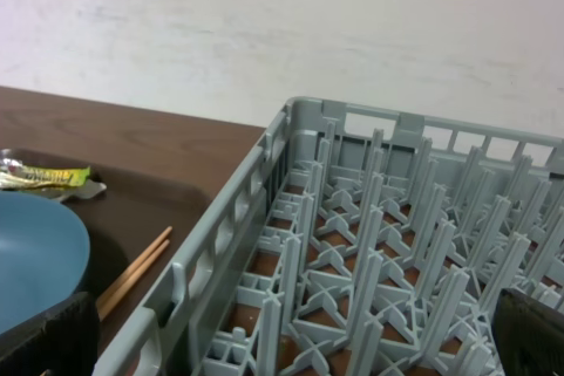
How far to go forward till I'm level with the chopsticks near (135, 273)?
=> 18.6 centimetres.
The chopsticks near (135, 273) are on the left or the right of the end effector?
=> Left.
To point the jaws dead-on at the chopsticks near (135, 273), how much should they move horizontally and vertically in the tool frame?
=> Left 14.0 centimetres, then down 13.0 centimetres.
